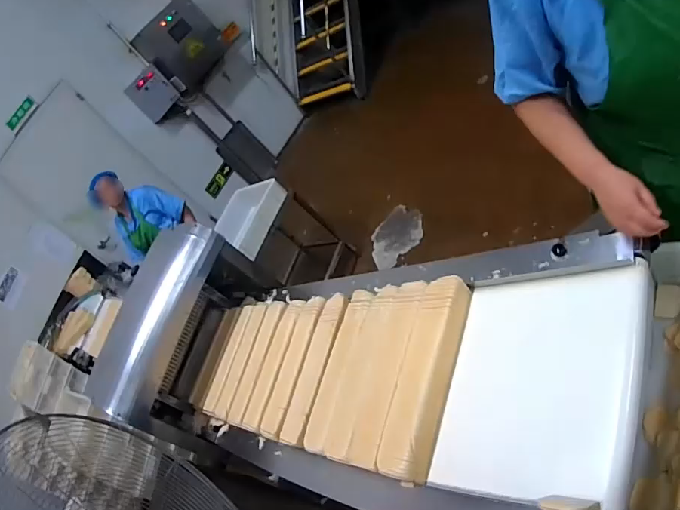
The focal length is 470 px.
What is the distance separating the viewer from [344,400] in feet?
3.001

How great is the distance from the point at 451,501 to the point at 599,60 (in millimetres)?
701

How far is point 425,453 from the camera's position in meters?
0.731

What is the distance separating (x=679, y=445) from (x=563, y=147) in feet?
1.970

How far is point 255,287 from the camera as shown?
1.558 meters

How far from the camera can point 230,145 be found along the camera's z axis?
4.069 m

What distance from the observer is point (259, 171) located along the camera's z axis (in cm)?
418.4

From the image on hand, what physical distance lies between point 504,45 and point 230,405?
112.2cm

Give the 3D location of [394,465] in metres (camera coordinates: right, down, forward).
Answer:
(0.081, 0.363, 0.740)

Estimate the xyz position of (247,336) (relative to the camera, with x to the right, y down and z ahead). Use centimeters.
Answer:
(-28.9, 24.9, 139.9)

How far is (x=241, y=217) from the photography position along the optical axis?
237.2 centimetres

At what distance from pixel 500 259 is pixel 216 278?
1.124 m

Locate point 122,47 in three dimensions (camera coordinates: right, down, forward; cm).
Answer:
(-194.4, -169.9, 336.9)

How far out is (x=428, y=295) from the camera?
2.935 ft

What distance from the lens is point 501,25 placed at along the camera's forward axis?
0.601 m

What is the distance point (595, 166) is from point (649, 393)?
48.1cm

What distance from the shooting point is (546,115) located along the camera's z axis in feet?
2.231
